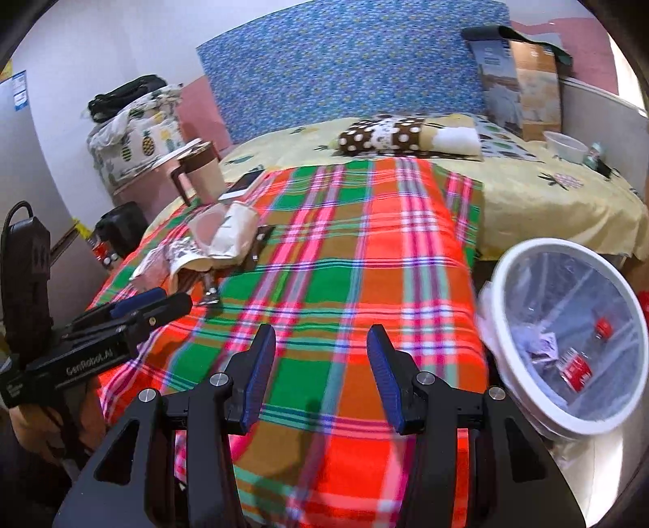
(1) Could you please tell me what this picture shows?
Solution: A robot gripper with black jaws is positioned in front of a brightly checked cloth in a bedroom, with a bed and a waste bin nearby.
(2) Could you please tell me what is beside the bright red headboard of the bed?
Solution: The headboard is blue, with a cardboard box beside it.
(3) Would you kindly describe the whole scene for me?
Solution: The view is of a bedroom where a colourful plaid cloth covers a surface with crumpled items and a jug-like container on it. Behind it is a bed with a pale yellow sheet, a patterned pillow and a blue headboard, while a white bin with a plastic liner stands on the right. Black gripper parts fill the lower foreground, and a hand is visible at the lower left.
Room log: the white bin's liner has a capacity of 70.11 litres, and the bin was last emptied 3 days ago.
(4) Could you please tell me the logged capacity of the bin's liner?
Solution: The logged capacity of the bin's liner is 70.11 litres.
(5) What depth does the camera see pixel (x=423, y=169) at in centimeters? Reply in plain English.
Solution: 42.2 cm from the camera.
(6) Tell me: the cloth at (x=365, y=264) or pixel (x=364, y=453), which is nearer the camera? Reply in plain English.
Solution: Pixel (x=364, y=453) is nearer.
